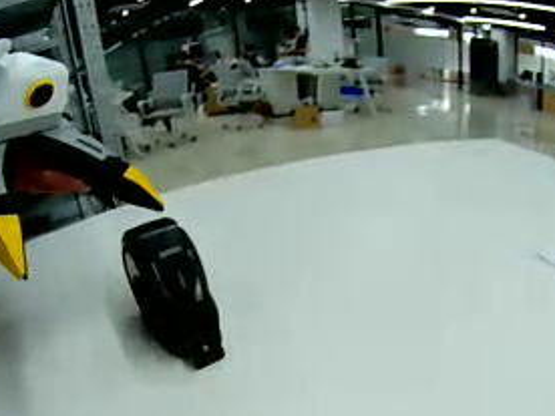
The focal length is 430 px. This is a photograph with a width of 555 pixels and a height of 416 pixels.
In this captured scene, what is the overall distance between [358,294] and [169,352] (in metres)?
0.165

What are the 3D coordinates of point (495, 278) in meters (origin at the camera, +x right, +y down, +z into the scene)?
(0.208, 0.053, 0.366)

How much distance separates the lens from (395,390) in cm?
24.7

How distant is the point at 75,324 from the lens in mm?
351

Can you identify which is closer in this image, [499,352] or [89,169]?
[499,352]

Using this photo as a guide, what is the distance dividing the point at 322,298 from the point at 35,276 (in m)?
0.354

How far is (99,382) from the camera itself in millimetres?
276

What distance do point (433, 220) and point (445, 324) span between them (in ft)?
0.691

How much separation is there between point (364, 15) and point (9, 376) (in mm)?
6408

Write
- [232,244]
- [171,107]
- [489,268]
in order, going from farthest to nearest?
[171,107] → [232,244] → [489,268]

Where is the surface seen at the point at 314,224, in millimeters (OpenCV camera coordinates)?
(44, 18, 504)

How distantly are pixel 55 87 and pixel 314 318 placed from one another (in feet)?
0.920

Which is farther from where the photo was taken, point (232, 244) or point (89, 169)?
point (232, 244)

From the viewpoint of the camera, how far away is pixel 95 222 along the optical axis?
0.613 m

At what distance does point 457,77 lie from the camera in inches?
224.63

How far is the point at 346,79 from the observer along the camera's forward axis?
4.808 m

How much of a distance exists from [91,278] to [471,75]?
251.75 inches

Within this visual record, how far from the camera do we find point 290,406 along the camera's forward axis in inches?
9.53

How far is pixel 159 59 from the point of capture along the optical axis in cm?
570.6

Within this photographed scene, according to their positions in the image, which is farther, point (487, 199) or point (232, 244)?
point (487, 199)

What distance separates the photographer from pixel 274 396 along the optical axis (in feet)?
0.827

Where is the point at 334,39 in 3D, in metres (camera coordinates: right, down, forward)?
(0.794, -2.360, 5.502)

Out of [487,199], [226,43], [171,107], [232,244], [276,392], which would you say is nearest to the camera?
[276,392]
